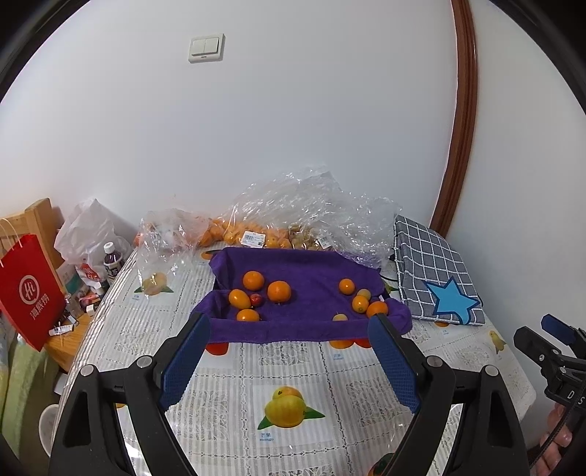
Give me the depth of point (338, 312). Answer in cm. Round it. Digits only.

40

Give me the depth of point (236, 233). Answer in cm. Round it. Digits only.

56

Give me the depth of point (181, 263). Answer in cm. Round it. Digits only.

45

